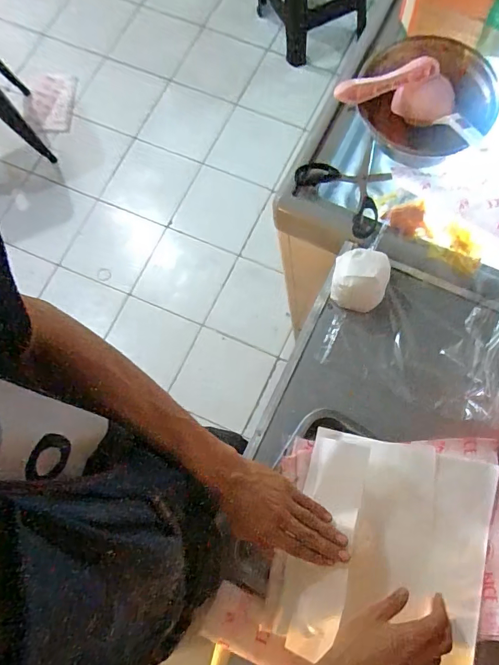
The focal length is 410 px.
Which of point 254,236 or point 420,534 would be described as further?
point 254,236

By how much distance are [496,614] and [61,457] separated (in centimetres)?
51.0

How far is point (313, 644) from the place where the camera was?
407mm

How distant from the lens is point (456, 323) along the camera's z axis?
1.889ft

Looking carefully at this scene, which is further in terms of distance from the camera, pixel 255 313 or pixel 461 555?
pixel 255 313

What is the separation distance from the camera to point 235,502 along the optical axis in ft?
1.421

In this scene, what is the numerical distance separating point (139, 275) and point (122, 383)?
1.305m

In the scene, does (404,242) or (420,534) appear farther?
(404,242)

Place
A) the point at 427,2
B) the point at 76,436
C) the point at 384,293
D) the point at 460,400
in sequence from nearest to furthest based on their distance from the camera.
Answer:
the point at 76,436, the point at 460,400, the point at 384,293, the point at 427,2

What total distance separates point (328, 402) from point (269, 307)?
0.926m

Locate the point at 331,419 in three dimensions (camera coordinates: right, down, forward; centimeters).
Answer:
(11.6, 12.4, 54.0)

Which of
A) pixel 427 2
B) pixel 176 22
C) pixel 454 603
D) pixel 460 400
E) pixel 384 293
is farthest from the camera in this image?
pixel 176 22

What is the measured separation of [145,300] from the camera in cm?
159.3

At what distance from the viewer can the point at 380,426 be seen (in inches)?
20.67

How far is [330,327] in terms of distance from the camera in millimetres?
598

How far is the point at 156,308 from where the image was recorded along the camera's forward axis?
157.0cm

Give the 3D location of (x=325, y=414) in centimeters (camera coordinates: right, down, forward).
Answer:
(10.9, 11.8, 54.4)

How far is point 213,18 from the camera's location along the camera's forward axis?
6.677 ft

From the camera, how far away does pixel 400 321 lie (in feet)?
1.947

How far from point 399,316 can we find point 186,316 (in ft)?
3.405

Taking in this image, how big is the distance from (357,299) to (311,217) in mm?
166

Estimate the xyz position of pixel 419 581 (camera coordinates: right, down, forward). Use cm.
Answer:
(21.6, 31.8, 44.4)

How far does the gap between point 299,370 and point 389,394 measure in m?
0.136
